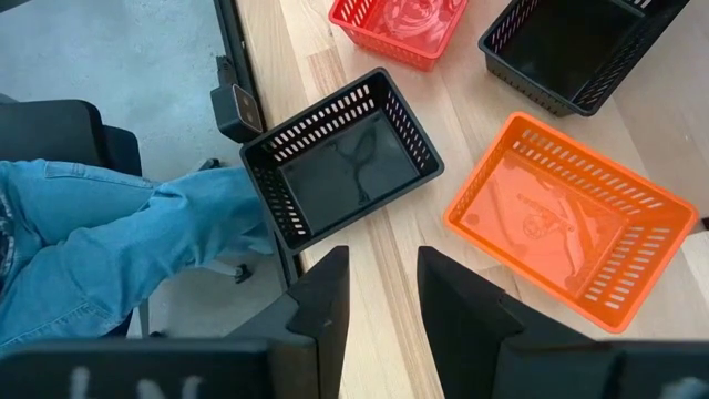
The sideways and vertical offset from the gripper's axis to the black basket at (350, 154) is 15 mm to the left and 32 mm down.
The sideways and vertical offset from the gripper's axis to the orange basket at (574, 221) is 194 mm to the right and 79 mm down.
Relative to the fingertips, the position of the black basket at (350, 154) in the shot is higher.
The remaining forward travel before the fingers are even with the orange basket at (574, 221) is 210 mm.
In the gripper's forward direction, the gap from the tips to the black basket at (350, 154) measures 274 mm.
